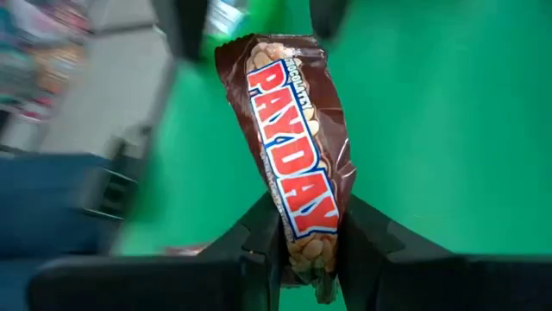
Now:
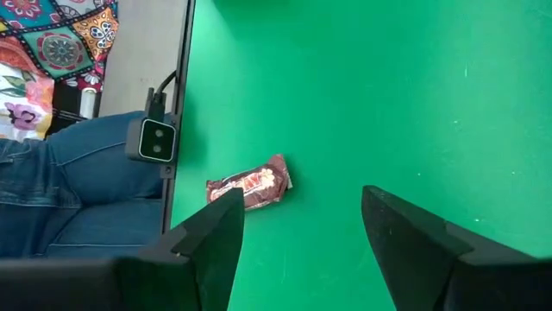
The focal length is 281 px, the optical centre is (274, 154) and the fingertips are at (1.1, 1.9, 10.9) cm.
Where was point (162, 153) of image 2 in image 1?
[114, 209]
